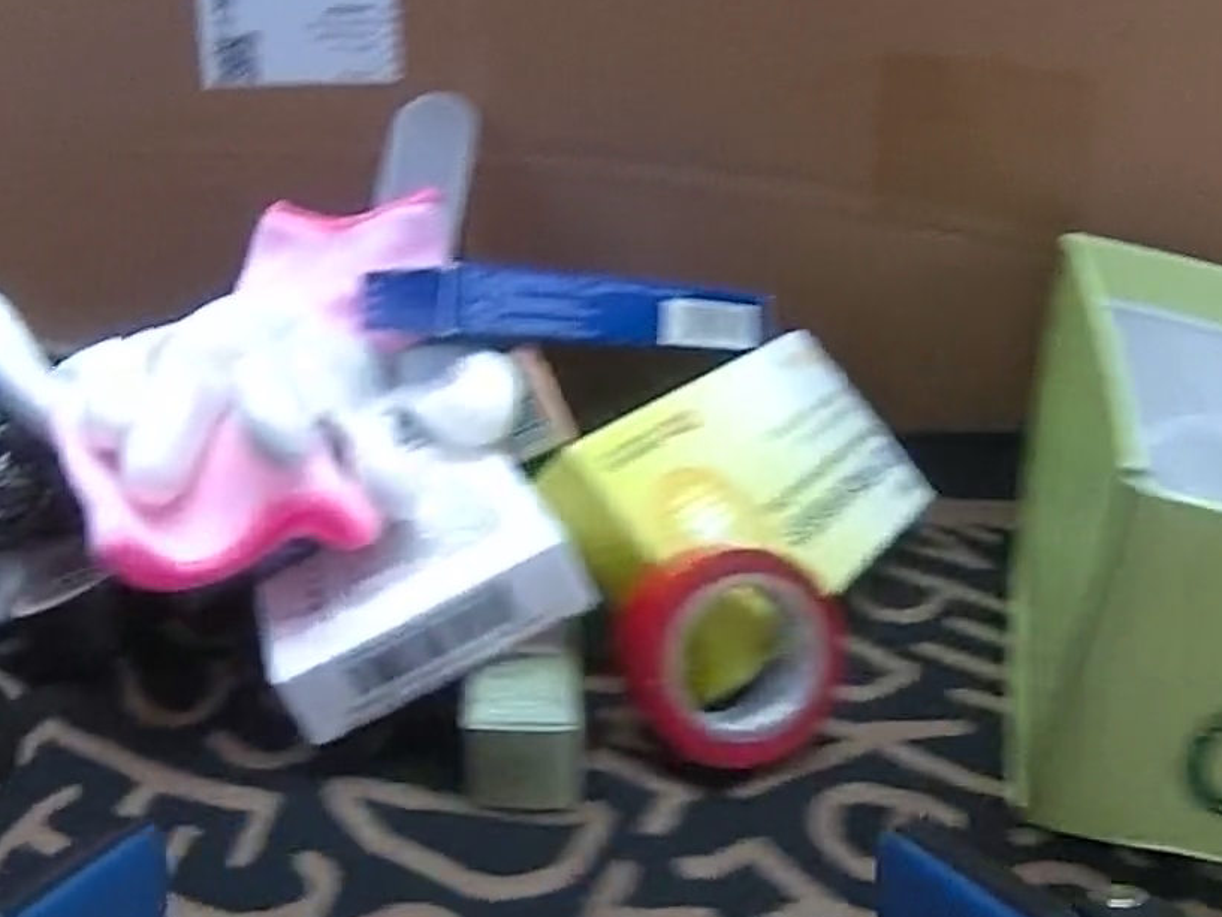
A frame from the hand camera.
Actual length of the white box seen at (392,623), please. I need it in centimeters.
It measures roughly 6.8 cm.

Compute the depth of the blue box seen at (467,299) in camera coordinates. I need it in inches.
Somewhere near 11.0 in.

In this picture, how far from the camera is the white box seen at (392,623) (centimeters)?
About 22.2 cm.

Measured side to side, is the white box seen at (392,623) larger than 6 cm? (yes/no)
No.

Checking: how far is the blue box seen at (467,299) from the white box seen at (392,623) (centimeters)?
About 9.9 cm, straight-line.

